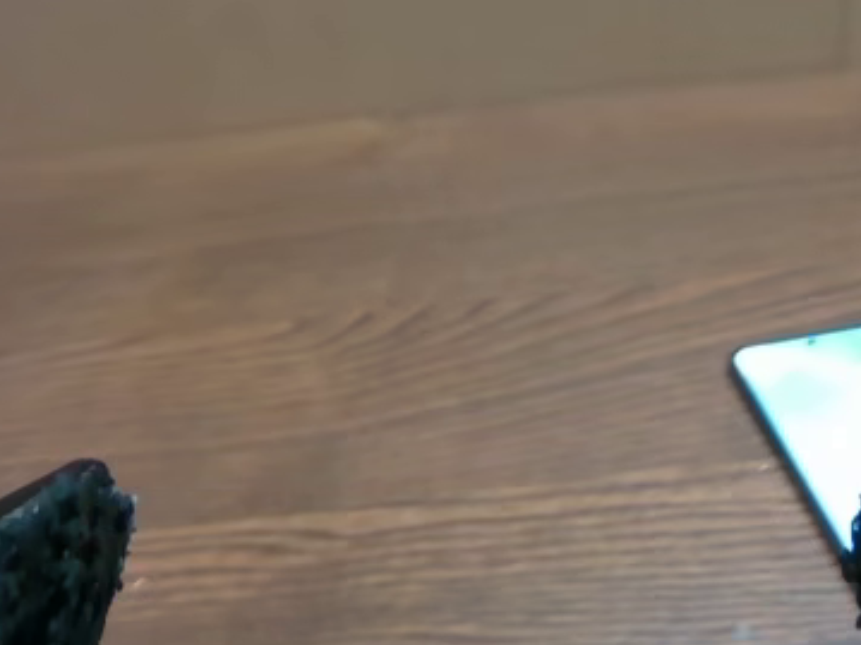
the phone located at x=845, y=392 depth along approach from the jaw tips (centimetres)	18.3
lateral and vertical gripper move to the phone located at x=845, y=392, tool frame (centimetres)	13.9 to the right; 12.6 down
